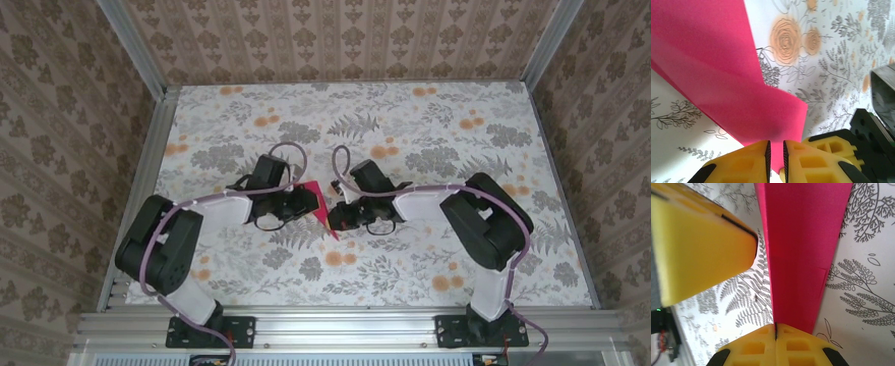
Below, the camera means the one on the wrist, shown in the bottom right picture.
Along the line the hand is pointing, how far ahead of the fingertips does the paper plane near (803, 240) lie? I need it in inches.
0.8
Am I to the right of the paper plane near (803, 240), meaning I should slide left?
No
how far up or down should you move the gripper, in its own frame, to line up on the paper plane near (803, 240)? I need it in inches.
up: 2.1
